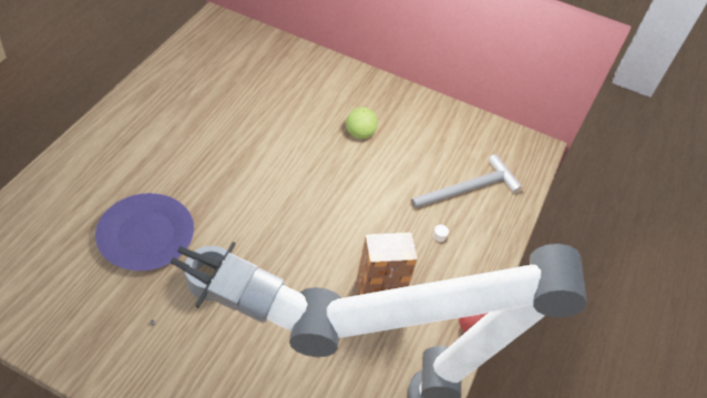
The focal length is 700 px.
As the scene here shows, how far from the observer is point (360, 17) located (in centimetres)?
186.3

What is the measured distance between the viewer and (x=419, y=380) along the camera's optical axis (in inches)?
52.76

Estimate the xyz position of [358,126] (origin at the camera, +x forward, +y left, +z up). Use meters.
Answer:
(1.725, -0.012, 0.178)

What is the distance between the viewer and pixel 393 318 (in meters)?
1.017

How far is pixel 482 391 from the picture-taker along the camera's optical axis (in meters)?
2.036

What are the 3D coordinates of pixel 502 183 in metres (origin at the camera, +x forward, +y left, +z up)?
(1.736, -0.367, 0.039)

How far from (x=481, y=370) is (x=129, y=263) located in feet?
3.663

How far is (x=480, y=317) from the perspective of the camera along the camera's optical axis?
1410 millimetres

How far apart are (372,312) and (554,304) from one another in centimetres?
25.7

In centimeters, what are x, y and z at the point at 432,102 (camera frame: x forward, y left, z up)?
(189.5, -21.4, 26.1)

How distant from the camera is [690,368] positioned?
2.166 metres

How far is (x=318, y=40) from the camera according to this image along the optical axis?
1984 millimetres

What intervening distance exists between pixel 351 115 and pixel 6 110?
1.490 metres

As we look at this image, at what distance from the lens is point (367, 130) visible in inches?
68.13

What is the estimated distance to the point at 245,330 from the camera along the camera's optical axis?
1.402 meters
